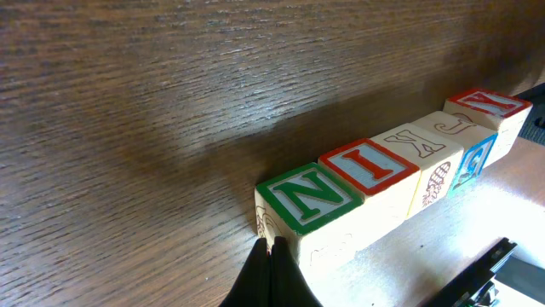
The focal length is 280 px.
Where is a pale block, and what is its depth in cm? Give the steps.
Position in the image: (305, 201)
Edges: (306, 165), (314, 269)
Span in the image = sqrt((314 - 306)^2 + (269 - 165)^2) = 104 px
Real span: about 3.9 cm
Depth = focal length * real span / span in the image = 280 * 3.9 / 104 = 10.5 cm
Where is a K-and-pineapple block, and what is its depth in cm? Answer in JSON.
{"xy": [428, 150], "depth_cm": 11.8}
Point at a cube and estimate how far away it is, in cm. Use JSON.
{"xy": [377, 173], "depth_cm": 10.5}
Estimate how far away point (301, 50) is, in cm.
8.9
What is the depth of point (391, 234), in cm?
20.5
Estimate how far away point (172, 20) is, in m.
0.07
